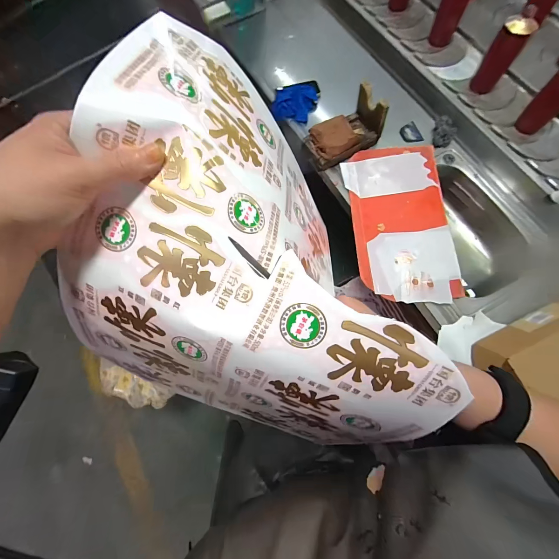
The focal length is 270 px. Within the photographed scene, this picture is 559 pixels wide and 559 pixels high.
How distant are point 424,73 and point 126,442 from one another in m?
1.992

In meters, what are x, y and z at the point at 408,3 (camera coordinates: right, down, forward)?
(0.469, -0.998, 1.008)

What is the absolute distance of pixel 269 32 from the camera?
1.124 metres

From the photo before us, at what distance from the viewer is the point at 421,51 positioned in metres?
0.973

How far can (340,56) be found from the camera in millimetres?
1082

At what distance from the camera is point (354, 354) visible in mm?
195

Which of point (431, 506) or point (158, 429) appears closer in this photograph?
point (431, 506)

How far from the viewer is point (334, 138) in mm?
867

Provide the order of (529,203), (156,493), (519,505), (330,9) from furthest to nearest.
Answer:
(156,493)
(330,9)
(529,203)
(519,505)

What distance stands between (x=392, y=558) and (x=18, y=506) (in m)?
1.753

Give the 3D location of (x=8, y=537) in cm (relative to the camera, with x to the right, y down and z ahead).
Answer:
(-113.2, 108.1, 109.4)

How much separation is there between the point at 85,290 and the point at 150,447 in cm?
135.2

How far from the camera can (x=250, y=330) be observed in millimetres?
206

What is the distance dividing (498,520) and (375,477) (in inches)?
3.39

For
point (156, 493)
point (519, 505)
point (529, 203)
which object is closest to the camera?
point (519, 505)

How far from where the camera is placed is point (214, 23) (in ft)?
3.628

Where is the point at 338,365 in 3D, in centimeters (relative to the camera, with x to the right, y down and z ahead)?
(4.4, 6.4, 20.0)

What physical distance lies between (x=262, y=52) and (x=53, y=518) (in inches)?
87.56

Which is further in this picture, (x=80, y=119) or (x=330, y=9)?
(x=330, y=9)

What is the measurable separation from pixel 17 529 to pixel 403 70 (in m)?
2.385

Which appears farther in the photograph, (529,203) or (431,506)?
(529,203)

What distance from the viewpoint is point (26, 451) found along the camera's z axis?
1184mm

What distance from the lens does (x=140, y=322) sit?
9.25 inches
